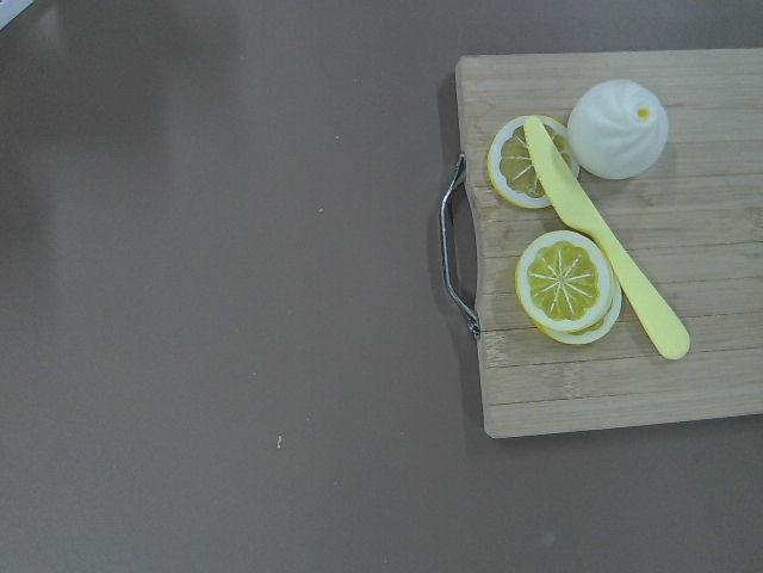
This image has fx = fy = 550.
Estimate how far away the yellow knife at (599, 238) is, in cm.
33.8
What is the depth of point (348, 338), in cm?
34.4
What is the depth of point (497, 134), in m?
0.344
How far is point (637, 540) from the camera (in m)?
0.346
